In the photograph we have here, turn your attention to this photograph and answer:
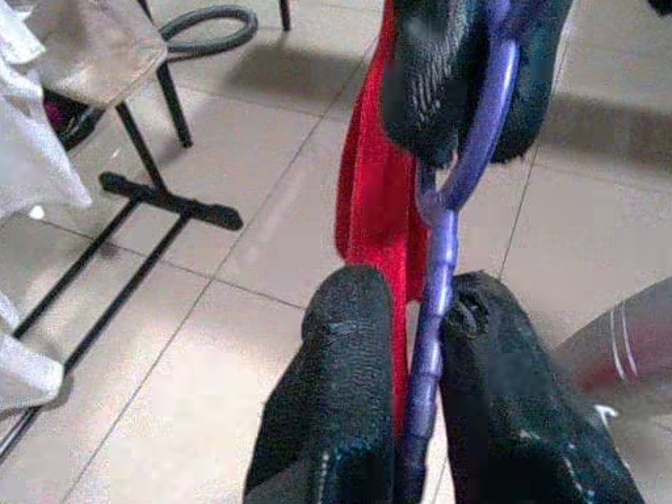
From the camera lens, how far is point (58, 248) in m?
1.164

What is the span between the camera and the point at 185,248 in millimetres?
1144

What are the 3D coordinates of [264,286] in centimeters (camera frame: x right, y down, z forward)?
(-14.3, 7.0, 108.0)

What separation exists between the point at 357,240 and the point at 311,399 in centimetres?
5.8

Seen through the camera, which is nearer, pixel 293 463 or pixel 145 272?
pixel 293 463

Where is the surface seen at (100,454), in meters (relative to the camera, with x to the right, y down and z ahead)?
(-0.386, 0.333, 0.894)

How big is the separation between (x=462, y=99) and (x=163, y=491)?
917mm

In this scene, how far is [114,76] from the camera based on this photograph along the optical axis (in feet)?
3.030

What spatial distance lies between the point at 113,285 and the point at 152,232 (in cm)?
14.3

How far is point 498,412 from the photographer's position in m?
0.062

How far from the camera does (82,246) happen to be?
115.9cm

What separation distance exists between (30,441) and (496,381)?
1.047 metres

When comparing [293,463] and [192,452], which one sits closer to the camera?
[293,463]

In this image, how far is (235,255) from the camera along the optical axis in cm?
113.1

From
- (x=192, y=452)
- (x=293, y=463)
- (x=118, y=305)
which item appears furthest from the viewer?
(x=118, y=305)

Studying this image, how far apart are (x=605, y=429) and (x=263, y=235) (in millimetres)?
1113

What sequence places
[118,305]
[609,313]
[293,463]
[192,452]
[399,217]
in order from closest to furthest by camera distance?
[293,463]
[399,217]
[609,313]
[192,452]
[118,305]

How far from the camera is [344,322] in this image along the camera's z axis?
2.95 inches

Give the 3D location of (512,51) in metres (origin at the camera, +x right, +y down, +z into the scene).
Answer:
(0.024, -0.027, 0.070)

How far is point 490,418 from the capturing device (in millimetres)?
63

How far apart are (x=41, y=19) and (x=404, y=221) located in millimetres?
852

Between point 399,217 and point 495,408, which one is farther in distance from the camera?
point 399,217

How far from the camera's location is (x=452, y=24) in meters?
0.075
